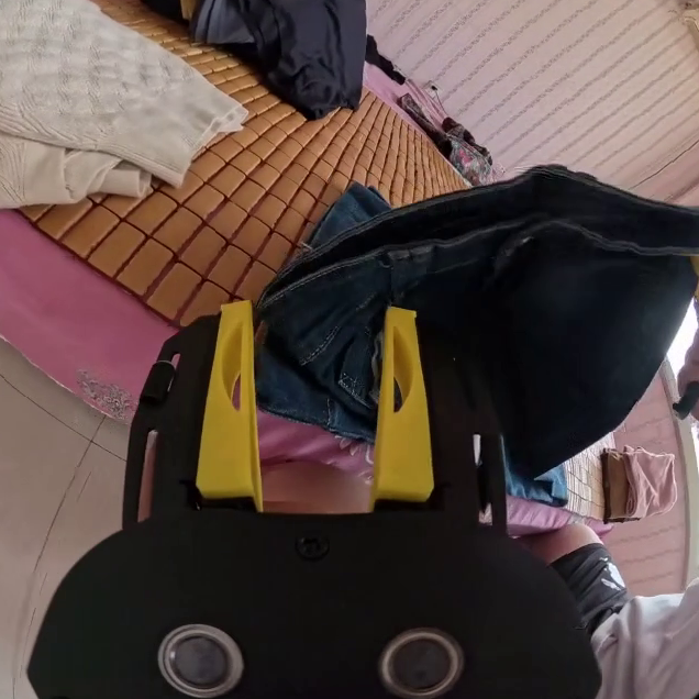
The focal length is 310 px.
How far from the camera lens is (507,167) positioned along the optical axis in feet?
6.10

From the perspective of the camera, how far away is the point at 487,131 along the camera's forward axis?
167.5 cm

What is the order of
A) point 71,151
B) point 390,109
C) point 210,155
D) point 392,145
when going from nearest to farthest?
point 71,151 < point 210,155 < point 392,145 < point 390,109

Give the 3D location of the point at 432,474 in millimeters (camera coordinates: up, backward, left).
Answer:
(-30, -71, -20)

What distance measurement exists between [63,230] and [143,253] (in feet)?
0.21

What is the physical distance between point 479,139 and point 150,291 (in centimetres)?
234.4

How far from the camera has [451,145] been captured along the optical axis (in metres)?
0.83

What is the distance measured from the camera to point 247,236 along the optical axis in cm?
25.4

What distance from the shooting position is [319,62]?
405 mm

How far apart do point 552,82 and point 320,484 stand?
245.0 cm

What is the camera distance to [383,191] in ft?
1.50

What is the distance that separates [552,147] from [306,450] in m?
2.52

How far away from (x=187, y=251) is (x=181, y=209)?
43 millimetres

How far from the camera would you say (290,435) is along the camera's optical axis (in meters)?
0.25

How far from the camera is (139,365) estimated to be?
0.659ft

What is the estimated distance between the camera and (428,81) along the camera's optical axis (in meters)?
1.47

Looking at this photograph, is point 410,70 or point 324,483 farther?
point 410,70

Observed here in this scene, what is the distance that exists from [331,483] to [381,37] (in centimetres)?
224.3

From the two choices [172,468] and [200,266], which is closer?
[172,468]

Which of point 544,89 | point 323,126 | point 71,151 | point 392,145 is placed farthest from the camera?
point 544,89

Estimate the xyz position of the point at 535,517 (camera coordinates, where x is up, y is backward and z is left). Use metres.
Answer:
(-0.333, -0.501, -0.359)

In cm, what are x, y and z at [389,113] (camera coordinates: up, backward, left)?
(65.7, -70.8, -12.7)

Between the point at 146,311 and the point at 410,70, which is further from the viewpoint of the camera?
the point at 410,70
